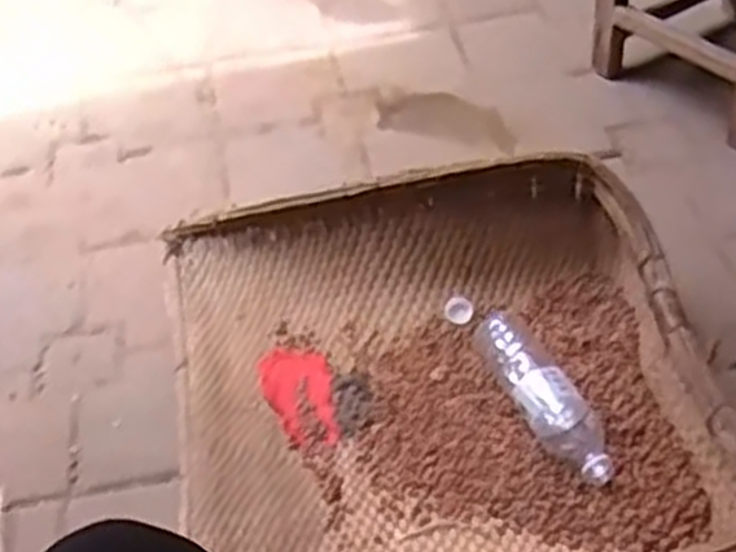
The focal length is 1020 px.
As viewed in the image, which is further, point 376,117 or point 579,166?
point 376,117

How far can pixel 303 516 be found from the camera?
103.3 centimetres

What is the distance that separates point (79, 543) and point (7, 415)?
764 millimetres

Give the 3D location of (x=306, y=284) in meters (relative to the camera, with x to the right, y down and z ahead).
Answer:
(-0.076, 0.011, 1.256)

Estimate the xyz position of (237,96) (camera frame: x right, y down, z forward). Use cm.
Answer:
(-21.1, -29.1, 167.1)

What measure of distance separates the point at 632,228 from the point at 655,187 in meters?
0.28

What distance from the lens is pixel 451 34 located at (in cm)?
176.1

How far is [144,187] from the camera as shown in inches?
59.82

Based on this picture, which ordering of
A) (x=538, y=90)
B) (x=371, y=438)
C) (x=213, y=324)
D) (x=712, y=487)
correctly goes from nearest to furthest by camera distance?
(x=712, y=487), (x=371, y=438), (x=213, y=324), (x=538, y=90)

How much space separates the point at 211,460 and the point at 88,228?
1.675ft

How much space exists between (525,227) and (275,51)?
0.70 meters

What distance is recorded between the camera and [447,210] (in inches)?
48.66

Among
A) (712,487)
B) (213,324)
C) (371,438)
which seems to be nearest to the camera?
(712,487)

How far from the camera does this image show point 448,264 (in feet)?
4.10

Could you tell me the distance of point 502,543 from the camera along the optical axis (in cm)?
99.3

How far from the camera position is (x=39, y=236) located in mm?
1437

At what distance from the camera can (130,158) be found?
1576mm

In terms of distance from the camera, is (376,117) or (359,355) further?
(376,117)

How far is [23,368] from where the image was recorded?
4.109ft

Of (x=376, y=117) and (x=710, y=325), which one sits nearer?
(x=710, y=325)

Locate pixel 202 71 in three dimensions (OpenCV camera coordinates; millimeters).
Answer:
(-278, -343, 1734)

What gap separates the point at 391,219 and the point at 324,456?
31.3cm

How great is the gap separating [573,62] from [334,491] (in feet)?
2.98
